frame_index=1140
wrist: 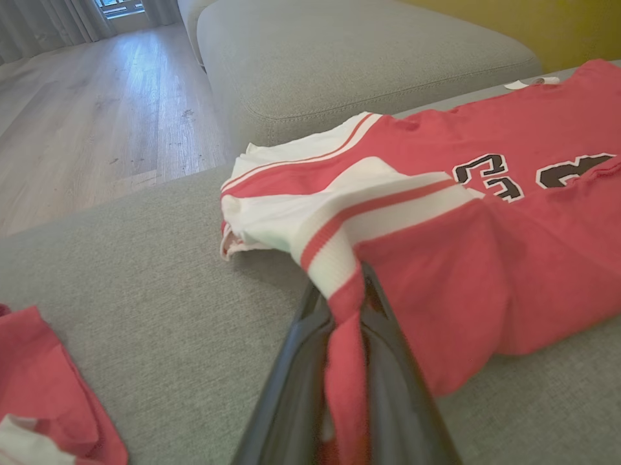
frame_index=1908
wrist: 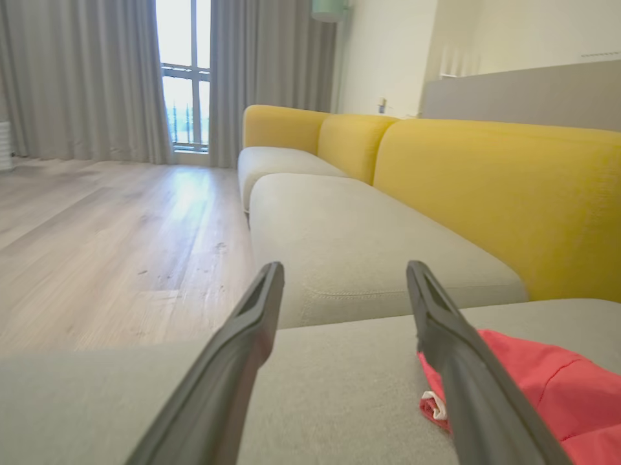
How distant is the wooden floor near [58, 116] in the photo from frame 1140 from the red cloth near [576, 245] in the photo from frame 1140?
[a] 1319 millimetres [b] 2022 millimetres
b
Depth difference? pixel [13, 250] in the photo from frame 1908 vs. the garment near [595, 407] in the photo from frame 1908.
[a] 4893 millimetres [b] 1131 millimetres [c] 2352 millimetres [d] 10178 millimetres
b
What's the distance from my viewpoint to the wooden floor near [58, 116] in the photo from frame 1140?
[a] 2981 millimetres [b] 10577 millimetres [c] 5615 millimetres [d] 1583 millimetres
d
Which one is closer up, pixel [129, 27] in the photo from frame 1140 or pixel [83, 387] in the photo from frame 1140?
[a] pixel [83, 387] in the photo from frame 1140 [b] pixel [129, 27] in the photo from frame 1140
a
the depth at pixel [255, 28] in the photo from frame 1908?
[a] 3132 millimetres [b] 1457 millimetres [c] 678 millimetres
a
